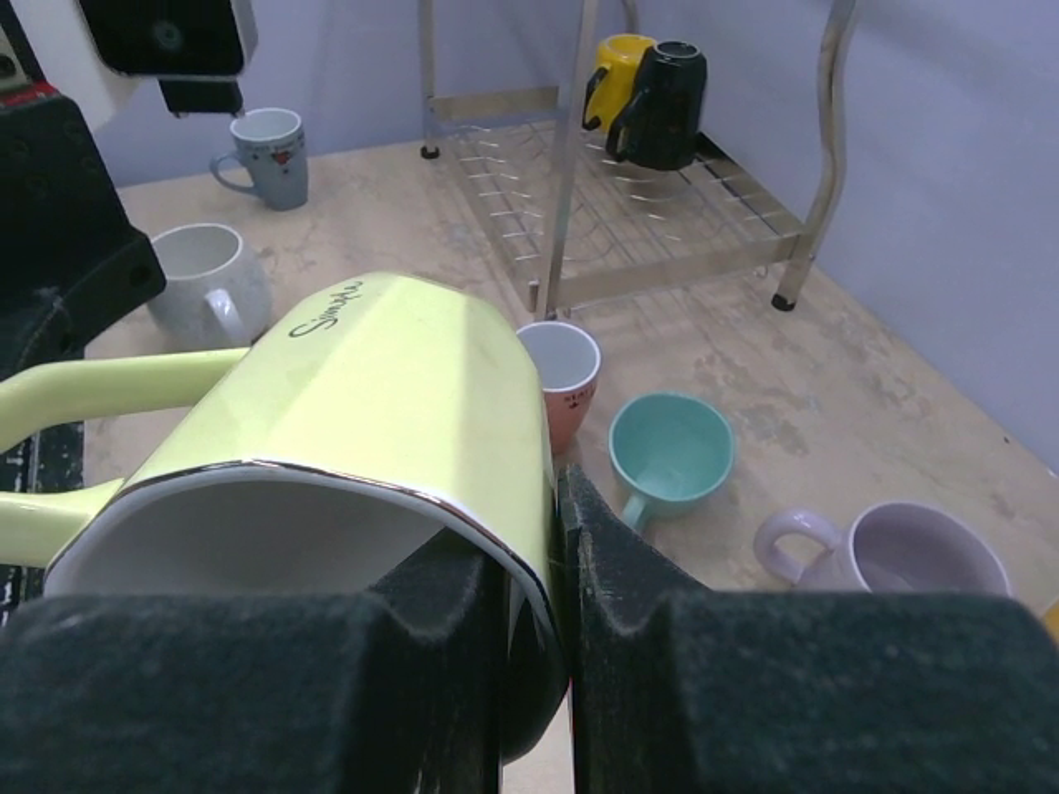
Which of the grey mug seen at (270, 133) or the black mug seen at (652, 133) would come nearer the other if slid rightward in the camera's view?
the grey mug

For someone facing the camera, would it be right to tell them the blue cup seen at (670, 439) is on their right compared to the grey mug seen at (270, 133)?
no

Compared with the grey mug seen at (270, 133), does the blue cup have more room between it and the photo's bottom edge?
no

